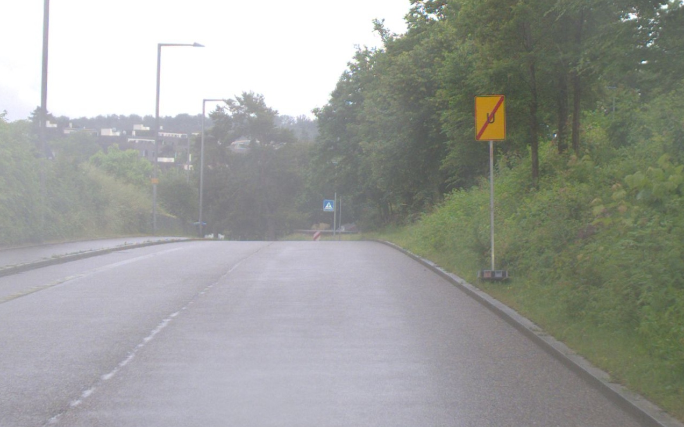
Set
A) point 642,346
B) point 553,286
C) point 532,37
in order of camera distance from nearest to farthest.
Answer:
point 642,346
point 553,286
point 532,37

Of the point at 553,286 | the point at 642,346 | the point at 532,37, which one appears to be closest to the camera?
the point at 642,346

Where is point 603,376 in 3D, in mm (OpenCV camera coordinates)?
(1972, 1223, 13923)

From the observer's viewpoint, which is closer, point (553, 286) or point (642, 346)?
point (642, 346)

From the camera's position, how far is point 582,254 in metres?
21.1

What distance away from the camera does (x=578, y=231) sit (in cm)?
2379

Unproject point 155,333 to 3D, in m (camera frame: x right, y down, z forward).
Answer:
(-1.79, 1.14, 17.64)

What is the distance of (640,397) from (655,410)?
531 millimetres

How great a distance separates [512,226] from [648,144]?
3.76m

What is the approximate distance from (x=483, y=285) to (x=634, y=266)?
816 cm

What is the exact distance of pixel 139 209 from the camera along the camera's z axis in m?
68.0

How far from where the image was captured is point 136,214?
66.3 meters

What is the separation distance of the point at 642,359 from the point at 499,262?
1510cm

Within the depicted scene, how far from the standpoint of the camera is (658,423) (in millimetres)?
11358

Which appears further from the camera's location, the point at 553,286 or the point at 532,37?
the point at 532,37

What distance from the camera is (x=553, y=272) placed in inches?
909

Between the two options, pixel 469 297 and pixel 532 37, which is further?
pixel 532 37

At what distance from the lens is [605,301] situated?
1686cm

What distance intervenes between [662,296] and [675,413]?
4.41 m

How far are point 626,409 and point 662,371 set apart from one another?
0.79m

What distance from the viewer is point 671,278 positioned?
16137mm

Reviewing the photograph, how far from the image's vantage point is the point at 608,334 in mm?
16016

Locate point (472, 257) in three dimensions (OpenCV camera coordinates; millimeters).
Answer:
(2301, 765, 32433)
